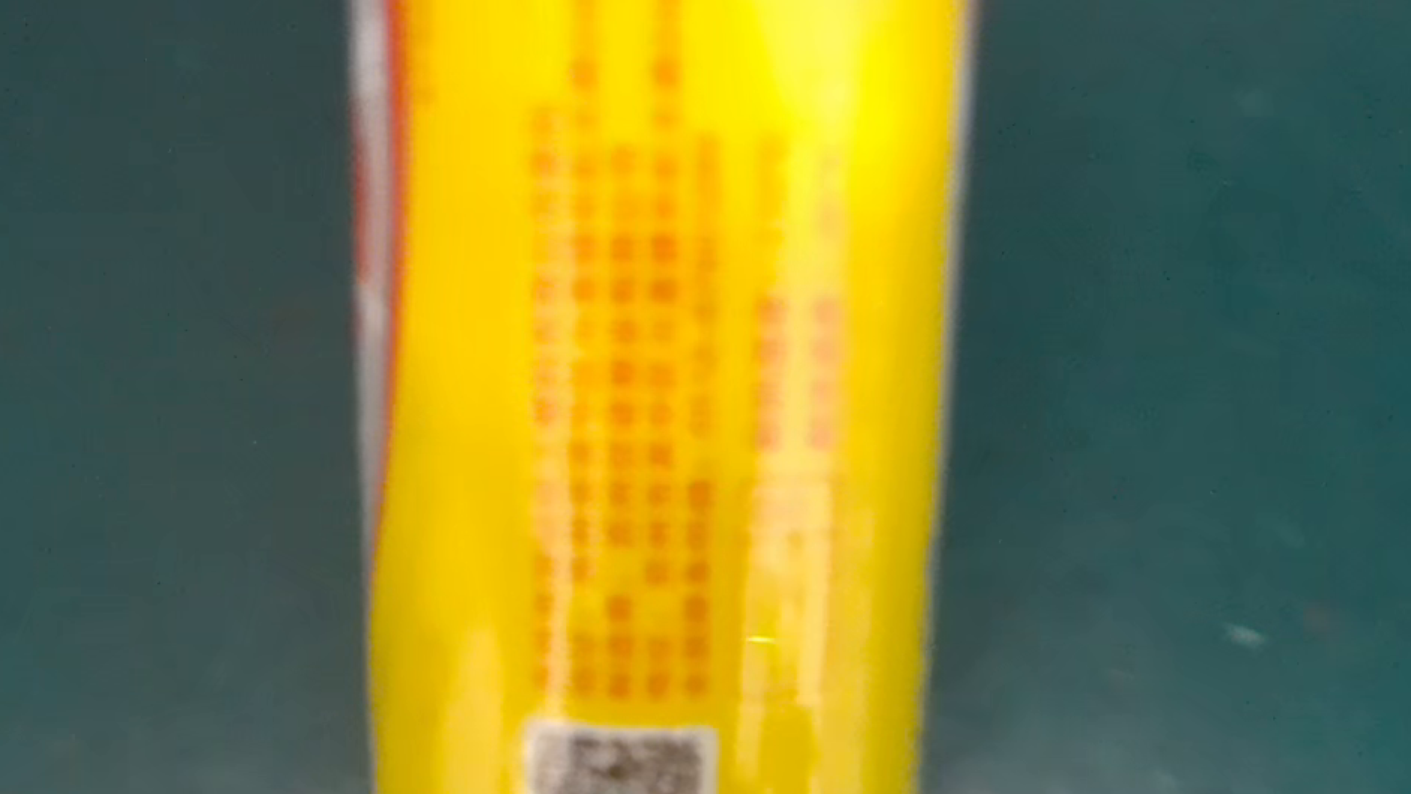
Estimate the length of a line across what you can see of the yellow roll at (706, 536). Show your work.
True size ≈ 3.9 cm
Edge pixels: (370, 536), (930, 536)
Size in the image = 930 - 370 = 560 px
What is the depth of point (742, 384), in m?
0.06
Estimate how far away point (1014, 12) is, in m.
0.08
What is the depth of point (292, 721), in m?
0.10
